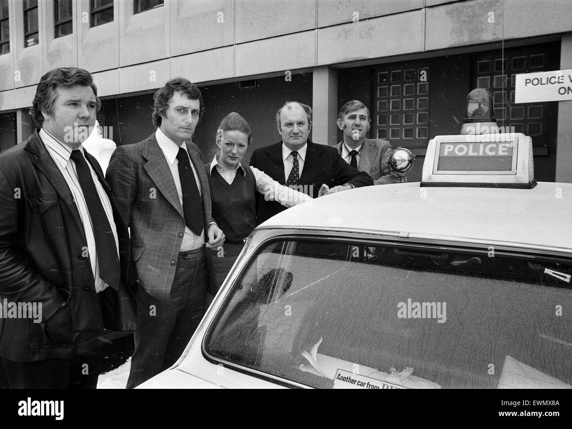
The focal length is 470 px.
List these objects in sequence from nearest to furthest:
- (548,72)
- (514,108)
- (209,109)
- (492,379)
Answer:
1. (492,379)
2. (548,72)
3. (514,108)
4. (209,109)

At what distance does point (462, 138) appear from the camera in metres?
2.10

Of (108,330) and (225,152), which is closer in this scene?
(108,330)

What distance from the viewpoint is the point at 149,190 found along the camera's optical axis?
2663 millimetres

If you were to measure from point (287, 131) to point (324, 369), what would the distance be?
242cm

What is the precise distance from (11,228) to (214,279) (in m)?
1.23

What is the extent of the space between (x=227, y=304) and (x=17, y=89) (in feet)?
57.6

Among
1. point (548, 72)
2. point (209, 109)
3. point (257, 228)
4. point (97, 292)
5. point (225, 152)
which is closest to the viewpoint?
point (257, 228)

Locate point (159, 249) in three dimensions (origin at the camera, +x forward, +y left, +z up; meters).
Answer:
(2.62, 0.71, -0.20)

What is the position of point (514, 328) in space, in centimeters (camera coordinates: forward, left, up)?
(135, -66, -33)

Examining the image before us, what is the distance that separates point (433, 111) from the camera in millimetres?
8570

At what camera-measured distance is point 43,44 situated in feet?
49.1

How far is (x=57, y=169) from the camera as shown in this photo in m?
2.12

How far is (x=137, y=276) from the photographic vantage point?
2.63 m

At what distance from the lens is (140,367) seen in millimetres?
2679

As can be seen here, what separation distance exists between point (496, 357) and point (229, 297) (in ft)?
3.02

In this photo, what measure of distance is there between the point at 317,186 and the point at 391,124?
20.0ft

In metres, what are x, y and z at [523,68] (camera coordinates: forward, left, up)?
(7.70, -3.93, 2.41)

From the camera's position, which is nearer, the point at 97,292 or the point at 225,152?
the point at 97,292

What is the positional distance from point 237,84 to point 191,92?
9.05 meters

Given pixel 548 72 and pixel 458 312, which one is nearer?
pixel 458 312

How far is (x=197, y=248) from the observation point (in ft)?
9.14

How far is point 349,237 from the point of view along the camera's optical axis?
1.57 meters
